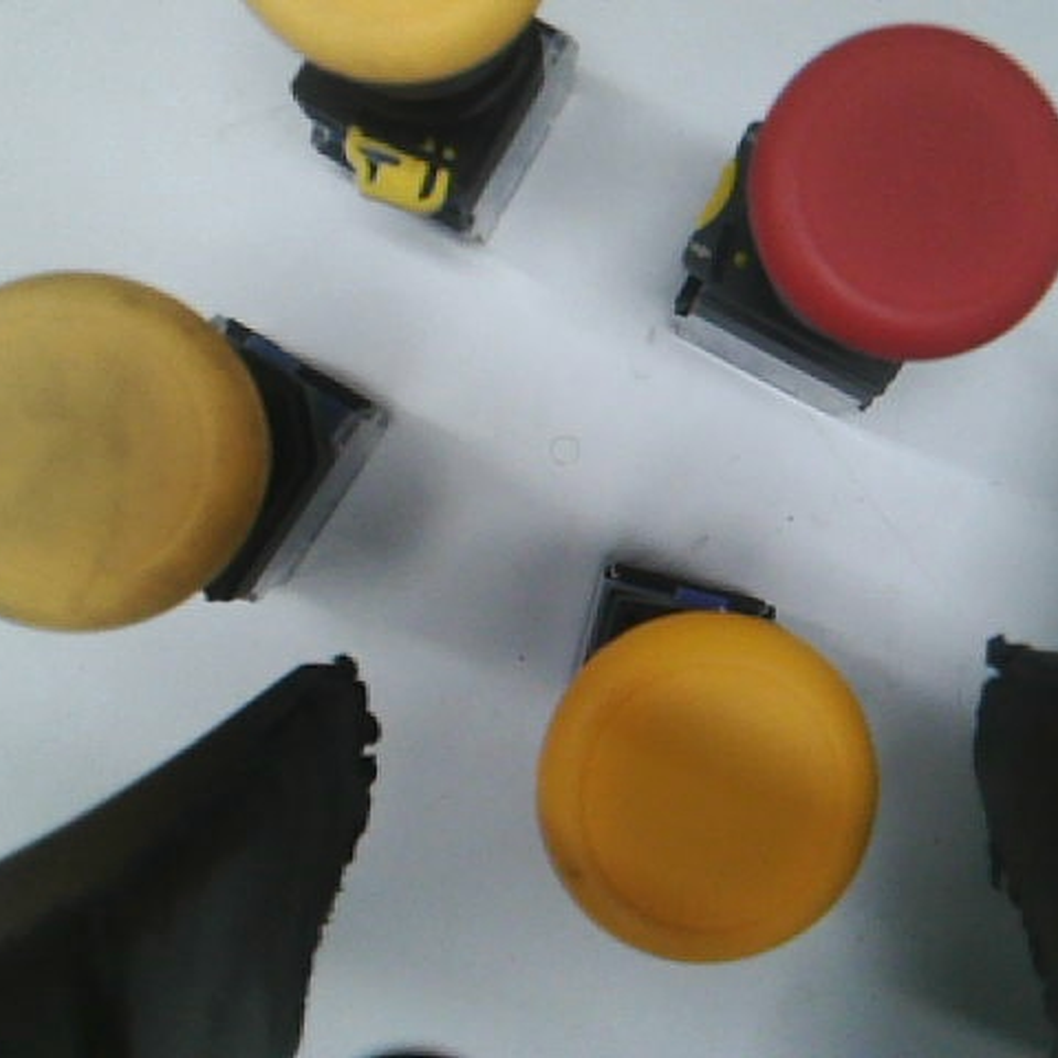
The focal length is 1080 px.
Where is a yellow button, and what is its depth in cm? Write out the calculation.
Position in the image: (113, 413)
Opposite edges: (117, 278), (117, 624)
Size in the image = 624 - 278 = 346 px
Real size: about 3.7 cm
Depth = focal length * real size / size in the image = 1080 * 3.7 / 346 = 11.5 cm
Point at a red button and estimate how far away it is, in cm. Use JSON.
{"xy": [913, 175], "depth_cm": 12.5}
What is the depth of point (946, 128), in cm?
12.6
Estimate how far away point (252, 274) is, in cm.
19.1
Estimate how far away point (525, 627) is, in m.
0.20
